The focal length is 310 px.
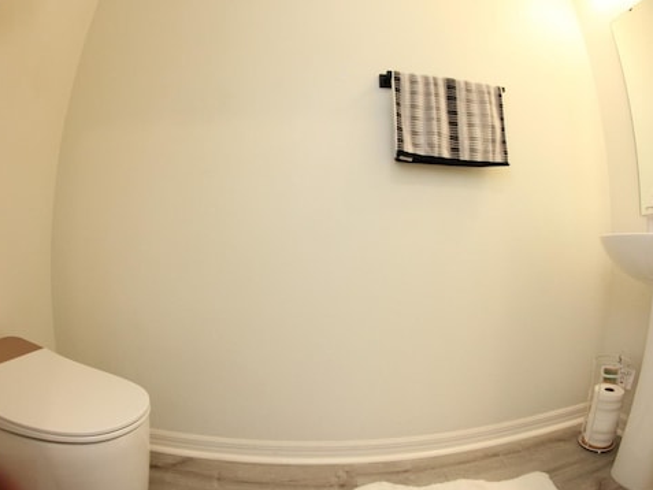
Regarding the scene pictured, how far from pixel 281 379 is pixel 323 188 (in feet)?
2.71

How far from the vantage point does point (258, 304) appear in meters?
1.33

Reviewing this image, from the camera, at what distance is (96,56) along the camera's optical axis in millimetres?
1355

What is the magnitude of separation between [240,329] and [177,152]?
0.78 meters

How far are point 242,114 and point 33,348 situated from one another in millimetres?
1163

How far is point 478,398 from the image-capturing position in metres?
1.44

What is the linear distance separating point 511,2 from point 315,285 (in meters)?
1.60

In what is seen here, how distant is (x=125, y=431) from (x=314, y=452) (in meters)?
0.77

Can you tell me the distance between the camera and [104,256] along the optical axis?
1361 mm

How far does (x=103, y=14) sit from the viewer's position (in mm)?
1354

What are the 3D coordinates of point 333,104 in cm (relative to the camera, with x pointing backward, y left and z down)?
(-131, -3, -59)

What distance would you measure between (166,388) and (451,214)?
1441mm

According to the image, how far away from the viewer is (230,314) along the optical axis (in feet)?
4.38

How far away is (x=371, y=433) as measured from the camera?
4.47 feet

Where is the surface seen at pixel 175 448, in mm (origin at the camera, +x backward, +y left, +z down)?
(-1375, 632, 856)

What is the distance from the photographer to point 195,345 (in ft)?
4.42

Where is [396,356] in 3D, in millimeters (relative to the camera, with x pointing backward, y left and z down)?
(-1378, -308, 484)

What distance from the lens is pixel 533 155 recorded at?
4.79 feet
